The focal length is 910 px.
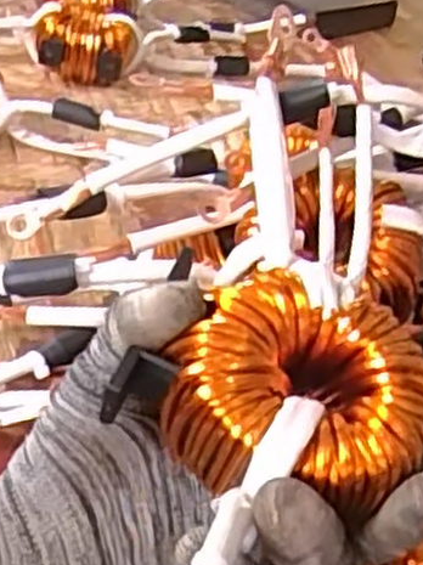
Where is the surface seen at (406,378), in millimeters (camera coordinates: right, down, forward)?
(59, 29, 275)

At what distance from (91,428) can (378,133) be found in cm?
22.1

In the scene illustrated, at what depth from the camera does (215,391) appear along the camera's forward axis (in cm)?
25.7

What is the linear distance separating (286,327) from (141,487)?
2.70 inches

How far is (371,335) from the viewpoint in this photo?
286mm

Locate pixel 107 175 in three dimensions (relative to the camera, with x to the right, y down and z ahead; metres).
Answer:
(-0.046, -0.047, 0.399)

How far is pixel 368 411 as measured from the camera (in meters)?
0.266

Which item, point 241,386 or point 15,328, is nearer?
point 241,386

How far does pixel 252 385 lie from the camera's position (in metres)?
0.260

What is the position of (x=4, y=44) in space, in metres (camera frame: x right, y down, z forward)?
(-0.163, -0.187, 0.718)

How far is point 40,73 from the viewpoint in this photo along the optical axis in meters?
0.723

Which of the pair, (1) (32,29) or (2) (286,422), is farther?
(1) (32,29)

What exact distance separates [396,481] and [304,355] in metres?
0.052

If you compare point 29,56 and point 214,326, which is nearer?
point 214,326

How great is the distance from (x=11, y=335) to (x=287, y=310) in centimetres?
23.3

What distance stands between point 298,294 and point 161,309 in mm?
48

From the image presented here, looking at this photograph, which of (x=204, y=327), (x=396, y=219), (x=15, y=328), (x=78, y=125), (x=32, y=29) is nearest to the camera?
(x=204, y=327)

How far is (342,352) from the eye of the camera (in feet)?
0.942

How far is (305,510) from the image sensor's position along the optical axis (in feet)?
0.773

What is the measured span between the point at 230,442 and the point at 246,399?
0.044ft

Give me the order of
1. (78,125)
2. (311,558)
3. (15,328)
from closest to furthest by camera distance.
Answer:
(311,558) → (15,328) → (78,125)

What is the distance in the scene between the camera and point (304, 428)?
0.827 feet

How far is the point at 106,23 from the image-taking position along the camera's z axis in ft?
2.374
